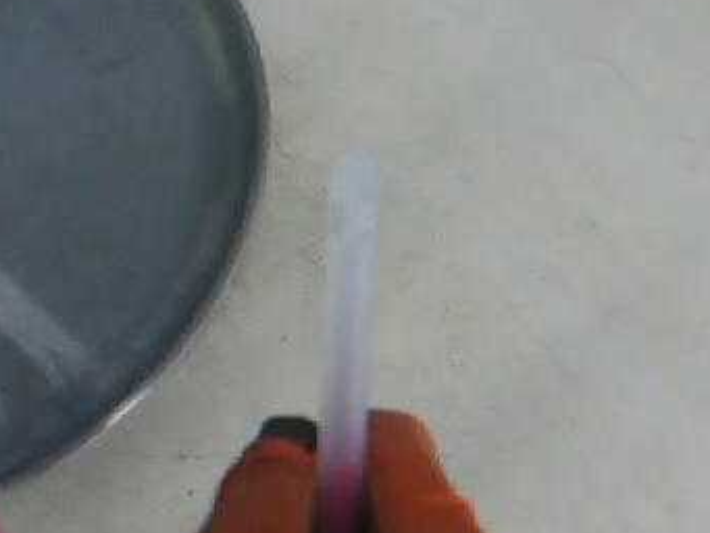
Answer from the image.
- camera range to the point at (3, 398) (centimeters): 30
- range to the point at (494, 259) (centimeters): 34
- camera proximity the point at (386, 19) vs the point at (13, 504): point at (13, 504)
- depth to the point at (148, 117) (centimeters): 34
- sensor-to-point at (569, 19) distance (centimeters): 37
- lens-to-point at (255, 342) distance (centimeters): 32
- est. distance the point at (148, 117) to the point at (13, 504) (centimeters): 13
- line length the point at (386, 19) to the point at (3, 398) (centimeters): 18
